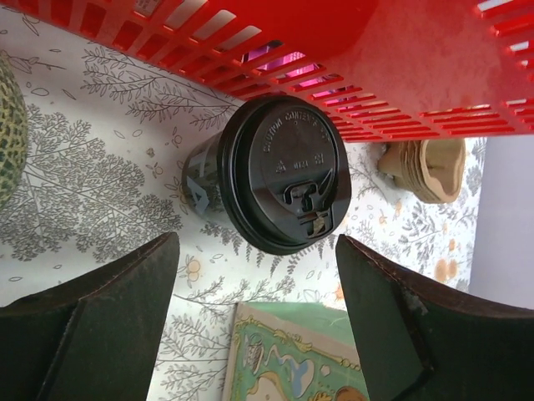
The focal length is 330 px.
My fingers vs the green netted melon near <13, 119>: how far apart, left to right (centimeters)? About 8.9 centimeters to the left.
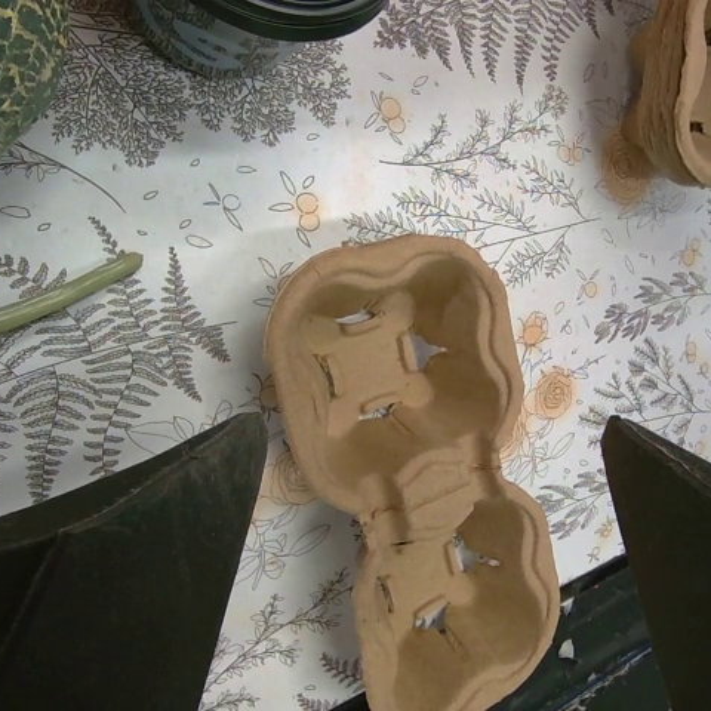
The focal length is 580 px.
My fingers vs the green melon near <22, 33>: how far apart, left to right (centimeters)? About 9.5 centimeters to the left.
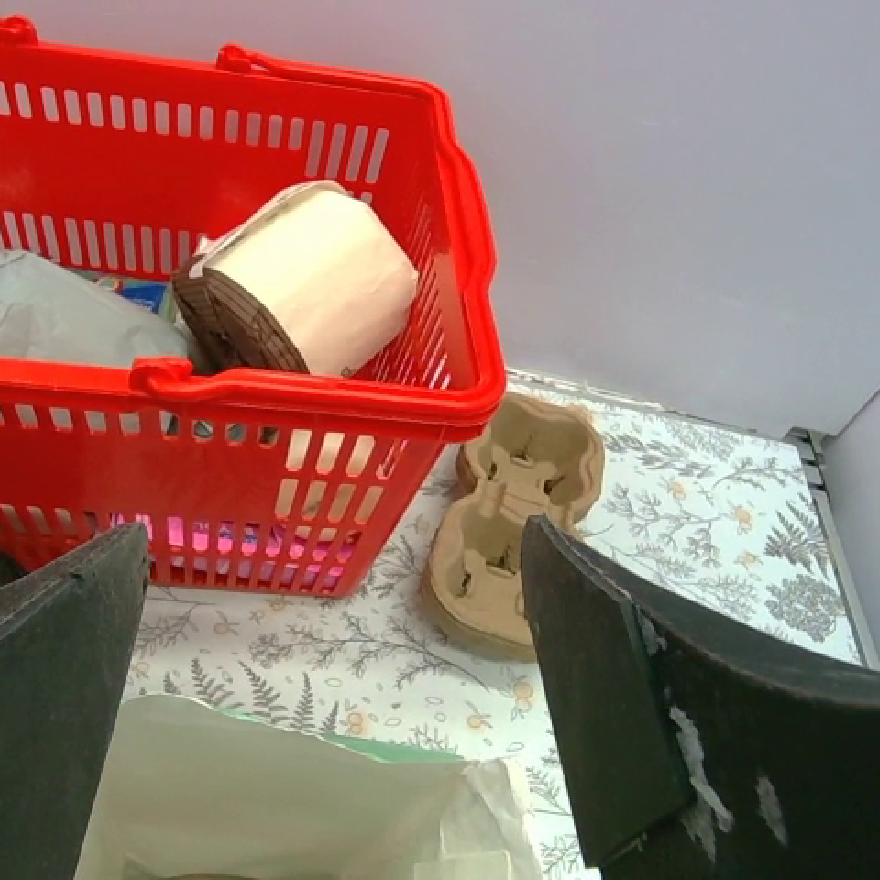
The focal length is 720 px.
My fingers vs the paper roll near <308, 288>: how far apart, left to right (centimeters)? About 1.7 centimeters to the left.
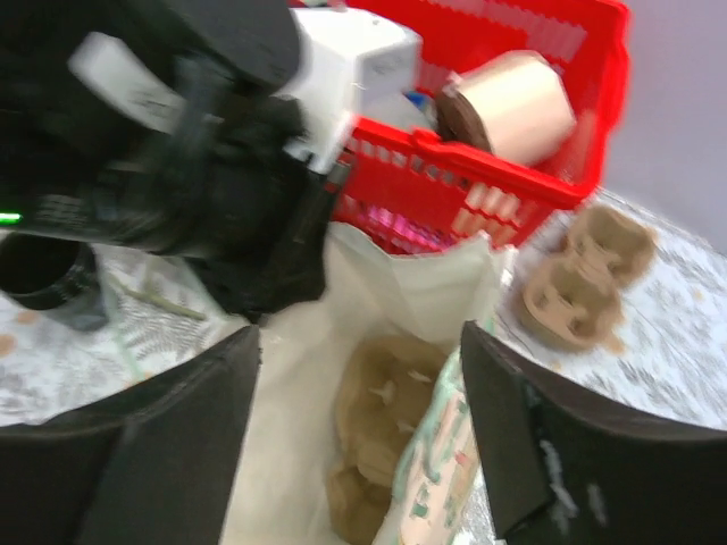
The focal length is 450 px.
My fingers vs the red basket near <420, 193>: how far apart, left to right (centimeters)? About 5.6 centimeters to the right.
